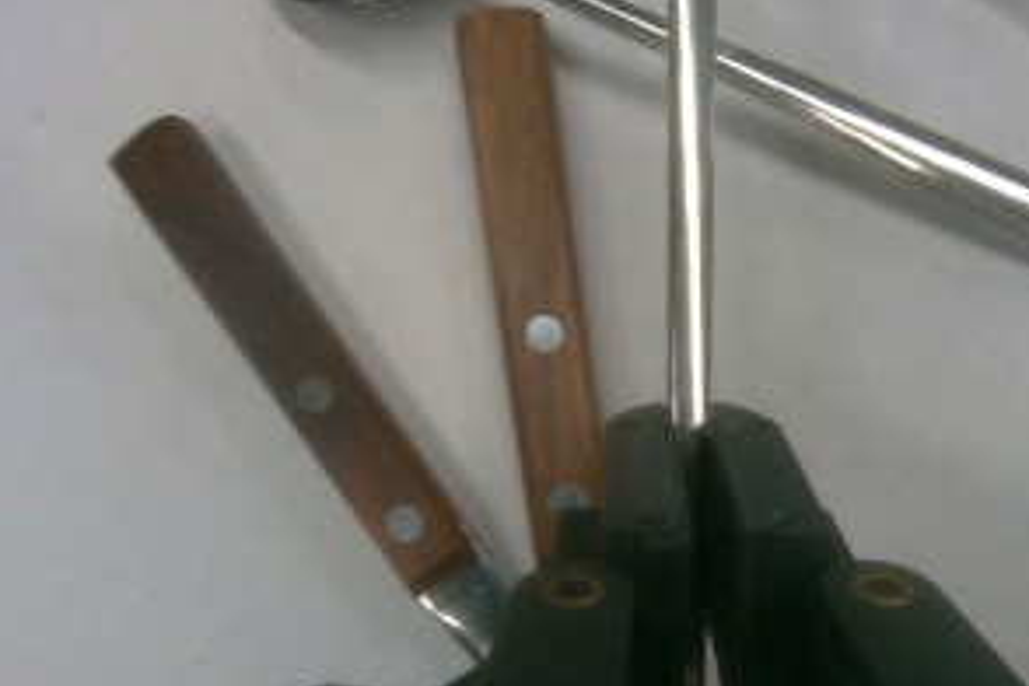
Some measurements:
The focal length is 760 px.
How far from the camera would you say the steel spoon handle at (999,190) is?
0.131 m
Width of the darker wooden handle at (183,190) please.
0.014 m
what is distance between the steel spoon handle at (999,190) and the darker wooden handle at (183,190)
0.143 m
